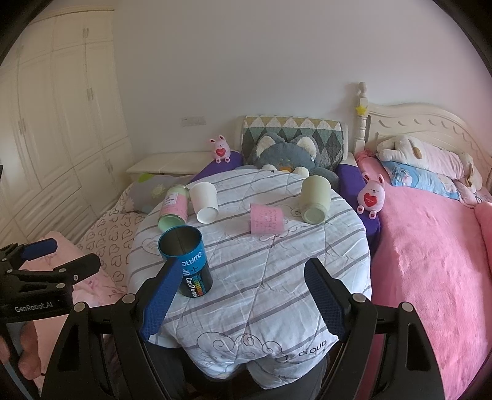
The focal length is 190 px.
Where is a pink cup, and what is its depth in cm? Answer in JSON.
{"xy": [267, 220], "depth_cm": 36.3}
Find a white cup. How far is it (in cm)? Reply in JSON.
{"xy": [204, 192], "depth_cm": 44.1}
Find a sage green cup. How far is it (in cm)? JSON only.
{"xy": [315, 200], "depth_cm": 38.0}
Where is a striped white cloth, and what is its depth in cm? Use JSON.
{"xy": [258, 317], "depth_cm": 24.8}
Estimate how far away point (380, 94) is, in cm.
81.9
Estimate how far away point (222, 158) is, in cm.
108.5
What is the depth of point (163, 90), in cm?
133.8
